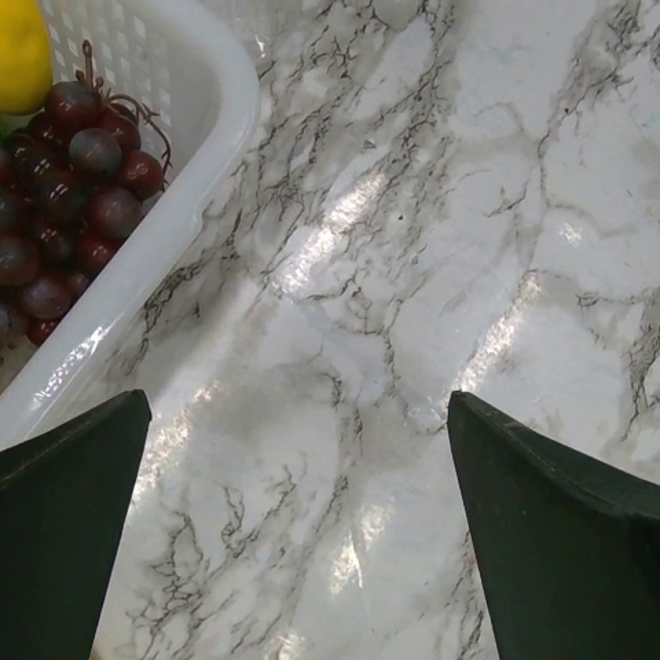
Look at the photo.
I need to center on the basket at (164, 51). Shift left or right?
My answer: left.

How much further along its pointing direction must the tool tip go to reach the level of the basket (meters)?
Approx. 0.131 m.

